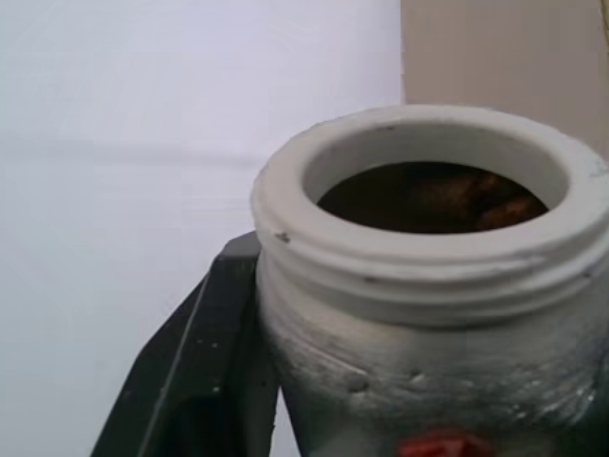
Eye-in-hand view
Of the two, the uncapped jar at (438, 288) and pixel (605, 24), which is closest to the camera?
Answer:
the uncapped jar at (438, 288)
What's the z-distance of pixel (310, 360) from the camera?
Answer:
6.2 centimeters
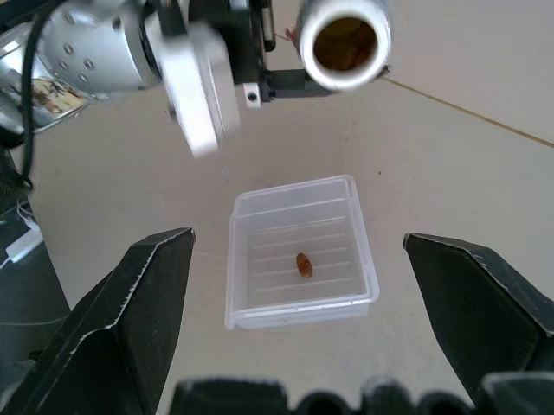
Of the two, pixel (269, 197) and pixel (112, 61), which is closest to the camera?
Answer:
pixel (112, 61)
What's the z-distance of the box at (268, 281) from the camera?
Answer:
26.9 centimeters
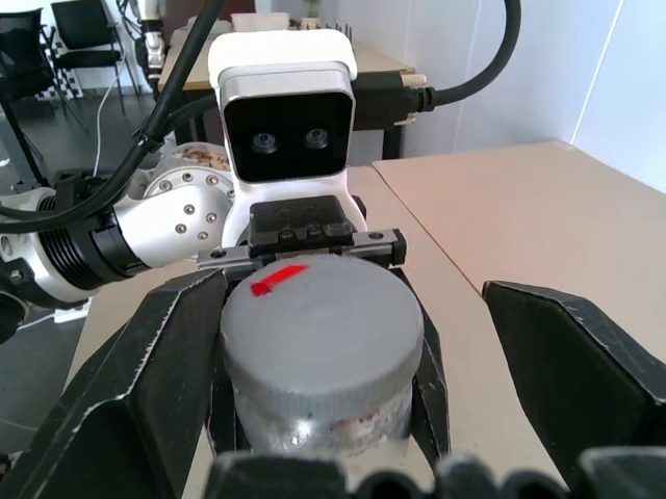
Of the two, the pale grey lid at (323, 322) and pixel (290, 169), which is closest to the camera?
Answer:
the pale grey lid at (323, 322)
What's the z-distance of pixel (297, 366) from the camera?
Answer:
8.1 centimeters
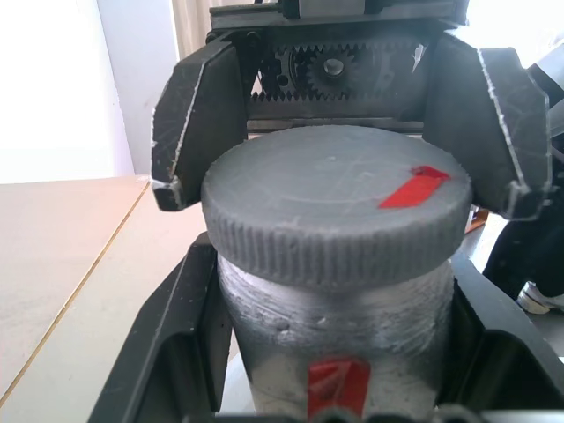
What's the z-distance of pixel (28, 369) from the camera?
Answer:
27.4 centimeters
